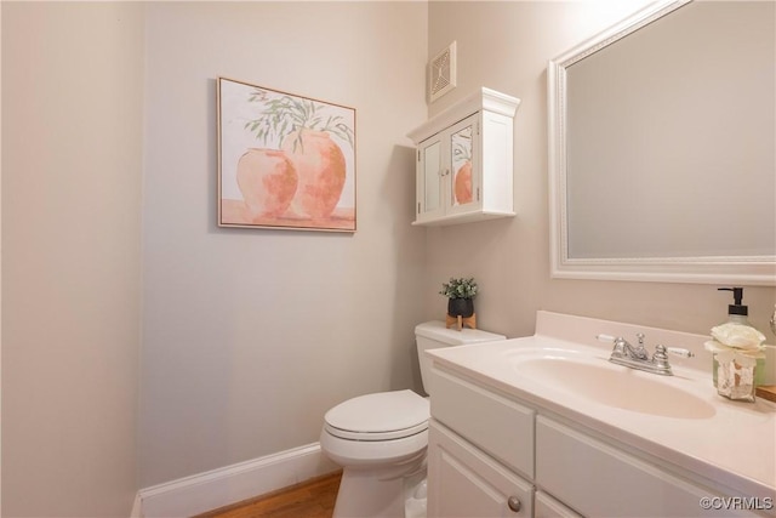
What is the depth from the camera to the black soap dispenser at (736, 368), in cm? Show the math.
Edges: (742, 287), (733, 399)
True size parallel to the image plane: about 25.1 cm
Size in the image = sqrt((742 - 733)^2 + (399 - 287)^2) = 112 px
Focal length: about 320 px
Distance from the camera = focal length * true size / size in the image = 320 * 25.1 / 112 = 71.7 cm
